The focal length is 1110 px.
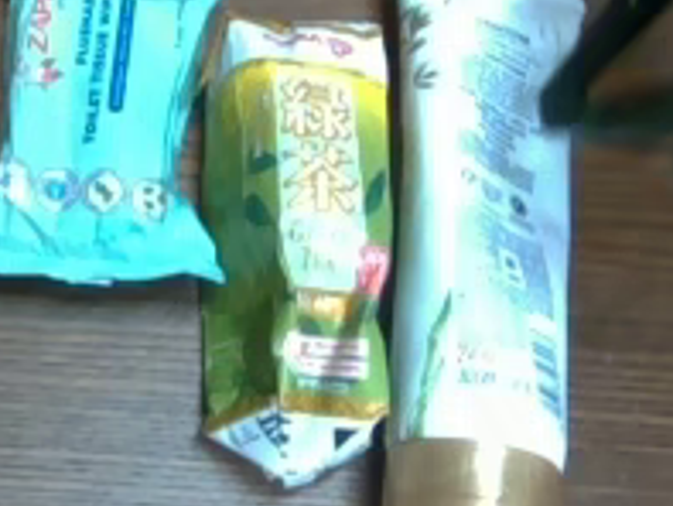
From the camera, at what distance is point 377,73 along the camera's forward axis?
351 mm

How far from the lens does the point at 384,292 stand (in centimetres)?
34.9

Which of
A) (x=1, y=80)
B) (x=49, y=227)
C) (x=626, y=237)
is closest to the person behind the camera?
(x=49, y=227)

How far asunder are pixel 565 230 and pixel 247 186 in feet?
0.315

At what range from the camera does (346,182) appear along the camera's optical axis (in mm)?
331

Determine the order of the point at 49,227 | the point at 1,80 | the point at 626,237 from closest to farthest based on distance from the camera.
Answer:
the point at 49,227 → the point at 1,80 → the point at 626,237

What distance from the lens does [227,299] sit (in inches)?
13.60

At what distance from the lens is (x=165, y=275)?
362 millimetres

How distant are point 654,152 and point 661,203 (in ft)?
0.065

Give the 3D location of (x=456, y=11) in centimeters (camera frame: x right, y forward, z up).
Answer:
(3.7, 37.2, 7.8)

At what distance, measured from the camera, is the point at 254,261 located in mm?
334

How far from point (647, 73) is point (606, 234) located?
2.20 inches

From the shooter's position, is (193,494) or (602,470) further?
(602,470)

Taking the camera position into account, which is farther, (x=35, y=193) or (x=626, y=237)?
(x=626, y=237)

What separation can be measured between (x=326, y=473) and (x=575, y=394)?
0.282 feet

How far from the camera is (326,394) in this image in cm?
32.0

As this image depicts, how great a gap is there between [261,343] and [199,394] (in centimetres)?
3.5

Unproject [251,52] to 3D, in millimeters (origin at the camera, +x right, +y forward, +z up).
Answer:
(-27, 346, 62)

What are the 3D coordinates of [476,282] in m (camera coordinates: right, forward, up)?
(0.038, 0.337, -0.008)

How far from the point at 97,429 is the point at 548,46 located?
19.0 cm

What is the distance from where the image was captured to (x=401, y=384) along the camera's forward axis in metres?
0.330

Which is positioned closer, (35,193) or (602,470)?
(35,193)

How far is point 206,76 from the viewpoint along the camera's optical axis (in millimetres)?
389
